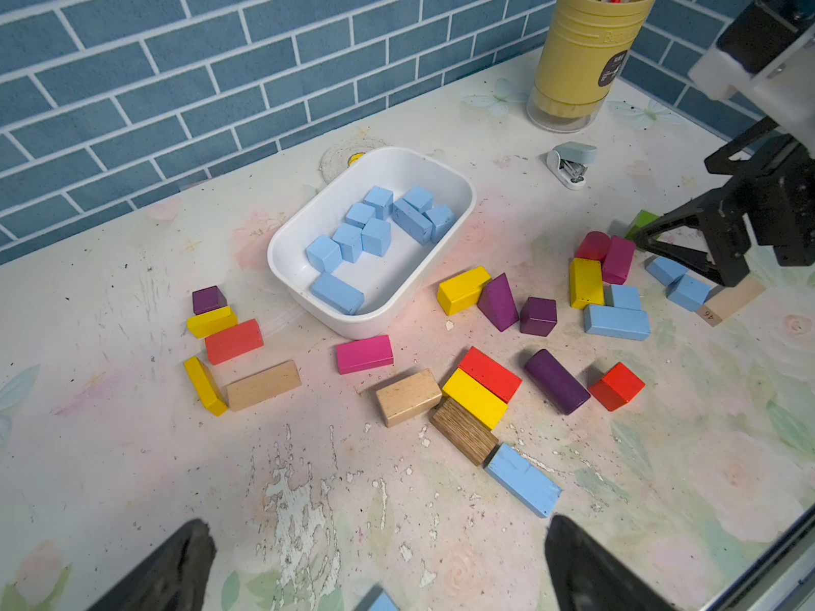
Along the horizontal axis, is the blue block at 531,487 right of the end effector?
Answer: yes
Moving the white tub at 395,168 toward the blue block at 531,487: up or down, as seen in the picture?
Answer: down
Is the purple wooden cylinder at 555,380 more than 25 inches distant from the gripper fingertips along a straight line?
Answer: no
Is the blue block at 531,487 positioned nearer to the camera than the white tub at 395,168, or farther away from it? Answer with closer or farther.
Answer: closer
